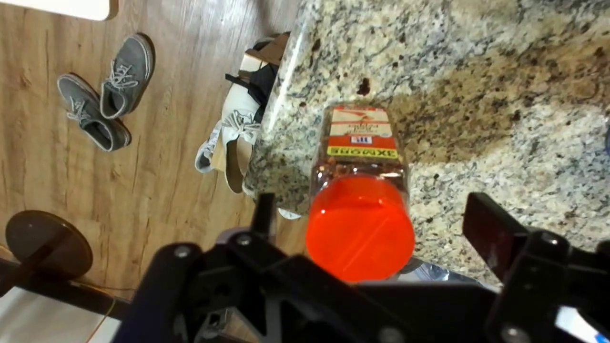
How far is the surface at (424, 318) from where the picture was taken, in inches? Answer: I'd estimate 3 inches.
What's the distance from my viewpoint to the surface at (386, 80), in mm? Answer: The camera is 283 millimeters from the surface at (386, 80).
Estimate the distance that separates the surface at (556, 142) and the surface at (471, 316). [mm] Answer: About 271 millimeters apart.
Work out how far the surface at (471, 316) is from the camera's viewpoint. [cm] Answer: About 8 centimeters from the camera.
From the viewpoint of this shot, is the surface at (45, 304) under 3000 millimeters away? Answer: yes
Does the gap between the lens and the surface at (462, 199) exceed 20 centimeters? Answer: yes
